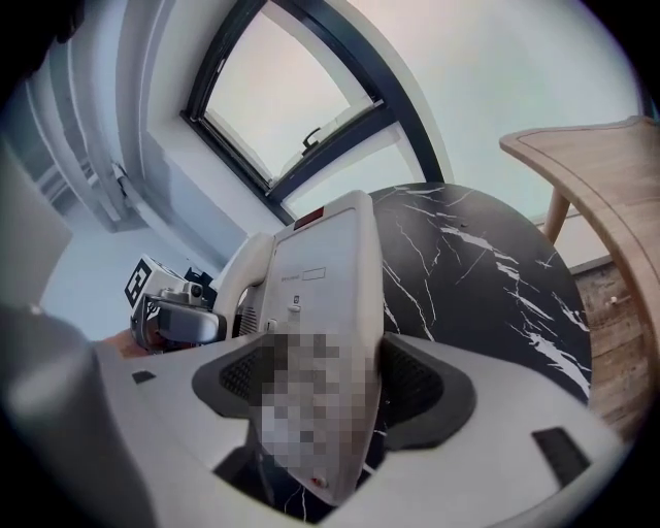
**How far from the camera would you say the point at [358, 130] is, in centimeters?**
The depth is 53.7 cm.

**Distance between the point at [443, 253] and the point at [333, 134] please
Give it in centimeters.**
About 71.1 cm.

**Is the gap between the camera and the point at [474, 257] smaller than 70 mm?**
no

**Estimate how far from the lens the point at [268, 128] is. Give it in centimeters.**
Looks like 66.3 cm.

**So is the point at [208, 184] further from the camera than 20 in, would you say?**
yes

